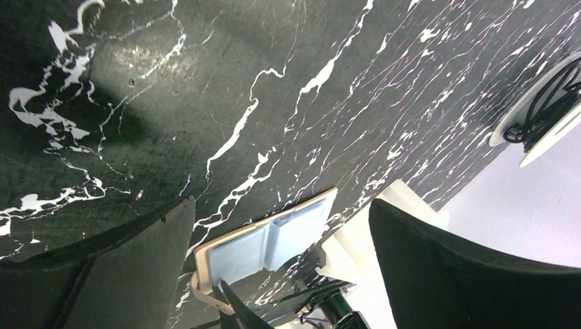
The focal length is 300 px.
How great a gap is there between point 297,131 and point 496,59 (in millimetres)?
266

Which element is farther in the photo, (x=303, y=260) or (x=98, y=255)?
(x=303, y=260)

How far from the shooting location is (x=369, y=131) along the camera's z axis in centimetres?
27.8

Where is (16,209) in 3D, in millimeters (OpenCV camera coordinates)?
(-129, 20, 140)

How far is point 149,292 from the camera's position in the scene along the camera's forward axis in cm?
10.1

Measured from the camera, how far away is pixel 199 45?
0.442 ft

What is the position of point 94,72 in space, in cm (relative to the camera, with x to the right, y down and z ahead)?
(-7.7, -3.8, 11.9)

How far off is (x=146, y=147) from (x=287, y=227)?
0.560 ft

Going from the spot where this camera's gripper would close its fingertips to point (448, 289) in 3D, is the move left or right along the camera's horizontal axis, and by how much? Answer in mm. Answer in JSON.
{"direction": "right", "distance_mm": 45}

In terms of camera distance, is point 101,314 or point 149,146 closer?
point 101,314

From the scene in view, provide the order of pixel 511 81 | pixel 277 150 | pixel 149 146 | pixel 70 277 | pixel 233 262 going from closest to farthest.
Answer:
pixel 70 277, pixel 149 146, pixel 277 150, pixel 233 262, pixel 511 81

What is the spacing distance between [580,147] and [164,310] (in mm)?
909

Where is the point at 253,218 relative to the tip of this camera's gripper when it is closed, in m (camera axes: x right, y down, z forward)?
(-0.027, 0.029, 0.122)

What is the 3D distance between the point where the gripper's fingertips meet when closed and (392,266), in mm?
59

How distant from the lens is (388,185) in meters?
0.41

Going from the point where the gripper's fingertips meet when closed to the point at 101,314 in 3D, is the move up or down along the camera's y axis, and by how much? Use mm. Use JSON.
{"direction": "down", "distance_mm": 20}

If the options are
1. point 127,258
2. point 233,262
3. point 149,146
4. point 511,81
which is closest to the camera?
point 127,258

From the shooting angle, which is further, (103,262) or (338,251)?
(338,251)

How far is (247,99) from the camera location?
172mm

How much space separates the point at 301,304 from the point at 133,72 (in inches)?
24.47

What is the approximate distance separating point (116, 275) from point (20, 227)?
11.0 centimetres

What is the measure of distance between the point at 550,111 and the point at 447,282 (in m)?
0.59

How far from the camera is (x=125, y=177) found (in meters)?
0.16

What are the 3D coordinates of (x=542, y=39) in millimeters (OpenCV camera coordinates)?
(316, -157, 359)

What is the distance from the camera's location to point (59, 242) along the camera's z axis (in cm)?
16.8

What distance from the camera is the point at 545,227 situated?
68.9 cm

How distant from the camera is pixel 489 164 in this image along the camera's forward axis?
0.77 m
